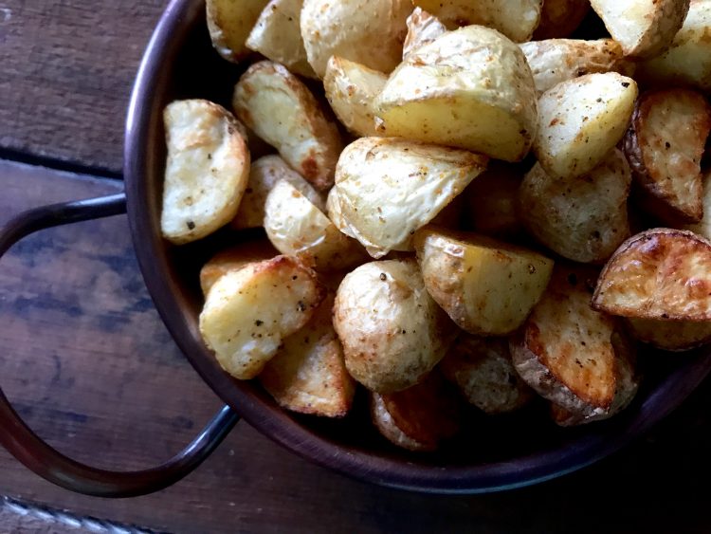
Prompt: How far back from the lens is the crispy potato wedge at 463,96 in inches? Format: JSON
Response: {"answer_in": 12.8}

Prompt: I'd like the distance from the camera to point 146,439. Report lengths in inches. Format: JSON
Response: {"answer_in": 18.2}

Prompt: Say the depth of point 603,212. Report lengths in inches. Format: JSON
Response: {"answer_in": 13.6}

